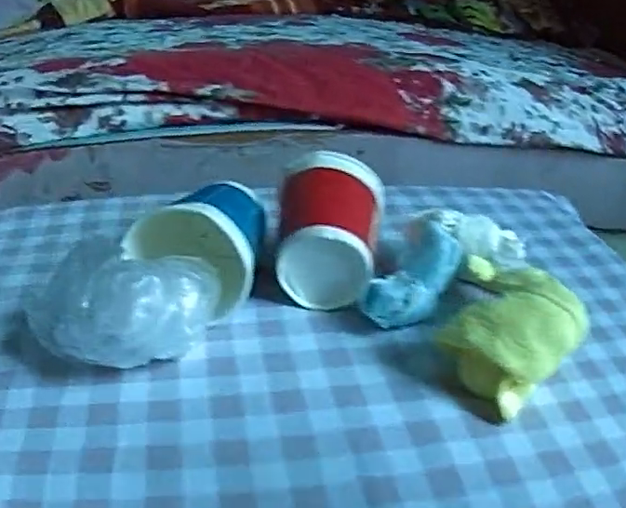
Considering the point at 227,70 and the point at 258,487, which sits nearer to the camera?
the point at 258,487

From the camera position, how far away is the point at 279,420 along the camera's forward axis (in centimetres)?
24.4

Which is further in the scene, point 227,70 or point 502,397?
point 227,70

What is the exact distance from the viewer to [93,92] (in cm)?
49.0

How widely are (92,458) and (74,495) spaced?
0.070 feet

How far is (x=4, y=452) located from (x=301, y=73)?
45.4cm

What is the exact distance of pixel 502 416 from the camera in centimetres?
25.1

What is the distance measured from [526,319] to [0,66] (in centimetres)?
57.6

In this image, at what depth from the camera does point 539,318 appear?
0.25m

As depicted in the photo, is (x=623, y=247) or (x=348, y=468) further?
(x=623, y=247)

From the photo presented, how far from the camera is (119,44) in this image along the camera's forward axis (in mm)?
704

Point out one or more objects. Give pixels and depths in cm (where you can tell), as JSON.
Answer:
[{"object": "yellow-green cloth", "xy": [513, 336], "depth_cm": 25.0}, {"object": "blue paper cup", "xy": [206, 243], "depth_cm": 28.4}, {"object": "red paper cup", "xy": [327, 233], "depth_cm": 29.8}, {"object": "white crumpled tissue", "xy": [490, 238], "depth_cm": 34.3}, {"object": "floral quilt", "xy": [220, 99], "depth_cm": 51.1}, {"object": "crumpled clear plastic bag", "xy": [118, 313]}]

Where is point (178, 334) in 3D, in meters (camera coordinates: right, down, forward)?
(-0.061, 0.036, 0.250)

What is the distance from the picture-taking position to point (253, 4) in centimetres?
122.6

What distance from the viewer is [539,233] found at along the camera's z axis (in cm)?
43.8

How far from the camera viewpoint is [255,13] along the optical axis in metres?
1.20

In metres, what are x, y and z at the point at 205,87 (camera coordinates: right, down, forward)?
(-0.094, -0.156, 0.509)

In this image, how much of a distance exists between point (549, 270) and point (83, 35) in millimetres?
795
